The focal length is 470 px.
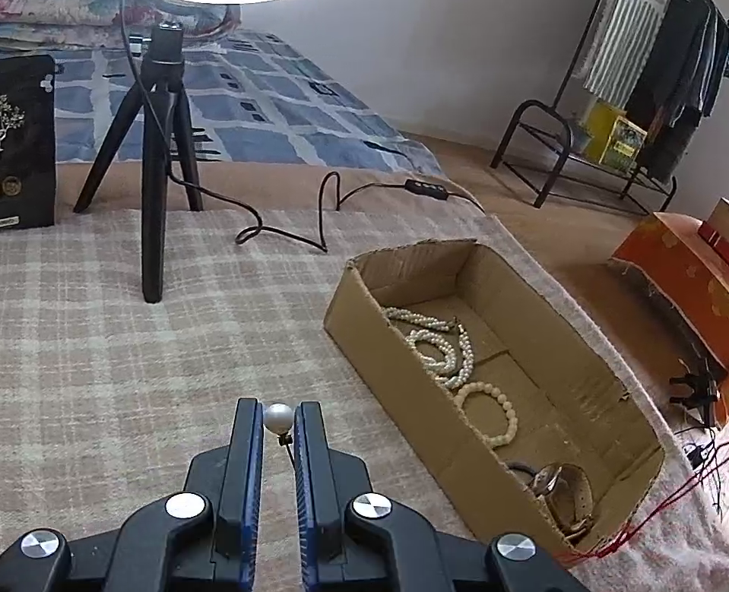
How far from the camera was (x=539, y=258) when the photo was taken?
1.480 metres

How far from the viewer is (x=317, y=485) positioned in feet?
0.281

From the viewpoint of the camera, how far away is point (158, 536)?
0.213ft

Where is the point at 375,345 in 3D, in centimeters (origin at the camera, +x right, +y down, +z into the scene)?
(0.7, 3.3, 31.2)

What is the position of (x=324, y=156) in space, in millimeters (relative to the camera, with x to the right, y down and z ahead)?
(-54, -202, 658)

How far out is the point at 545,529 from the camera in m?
0.221

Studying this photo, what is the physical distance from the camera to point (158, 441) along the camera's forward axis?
0.239m

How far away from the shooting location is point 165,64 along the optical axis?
27.7 centimetres

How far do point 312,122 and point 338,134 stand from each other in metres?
0.051

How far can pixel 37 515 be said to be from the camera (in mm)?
175

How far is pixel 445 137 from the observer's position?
210.4 cm

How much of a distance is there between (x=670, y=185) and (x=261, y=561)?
3.183 meters

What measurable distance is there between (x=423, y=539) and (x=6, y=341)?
0.291m

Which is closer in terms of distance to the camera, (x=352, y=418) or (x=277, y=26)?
(x=352, y=418)

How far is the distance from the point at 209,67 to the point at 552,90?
1962 mm

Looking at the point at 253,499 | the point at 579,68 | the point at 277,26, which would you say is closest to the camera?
the point at 253,499

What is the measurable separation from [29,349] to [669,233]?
1.817 metres

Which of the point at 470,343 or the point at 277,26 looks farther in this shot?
the point at 277,26

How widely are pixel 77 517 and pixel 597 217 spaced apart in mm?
2449

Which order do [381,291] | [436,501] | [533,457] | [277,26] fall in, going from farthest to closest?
[277,26], [381,291], [533,457], [436,501]

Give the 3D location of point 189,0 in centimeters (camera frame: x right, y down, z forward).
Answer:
(-10.5, -19.6, 24.7)

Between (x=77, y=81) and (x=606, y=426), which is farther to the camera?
(x=77, y=81)

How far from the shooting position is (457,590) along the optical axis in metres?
0.068
